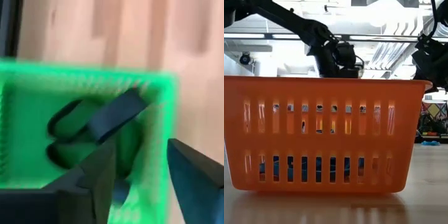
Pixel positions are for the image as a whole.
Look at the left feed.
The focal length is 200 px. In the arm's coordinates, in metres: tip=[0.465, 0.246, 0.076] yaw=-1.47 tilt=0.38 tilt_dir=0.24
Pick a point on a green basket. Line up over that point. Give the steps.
Green basket: at (59, 120)
Where the gripper would land: (141, 136)
Gap right in the image ~ -0.074 m
Gap up in the image ~ 0.014 m
Image right, in the arm's axes = (cos(yaw), sin(yaw)) = (cos(-1.47), sin(-1.47)) = (0.101, -0.995)
Image up, in the arm's axes = (-sin(yaw), cos(yaw)) = (0.995, 0.101)
Move = gap right * image right + gap up * image up = -0.074 * (0.101, -0.995) + 0.014 * (0.995, 0.101) = (0.006, 0.075) m
New position = tip + move = (0.465, 0.246) + (0.006, 0.075) = (0.471, 0.321) m
Length of the move = sqrt(0.006**2 + 0.075**2) = 0.075 m
Lined up already (within 0.02 m)? 0.075 >= 0.02, so no
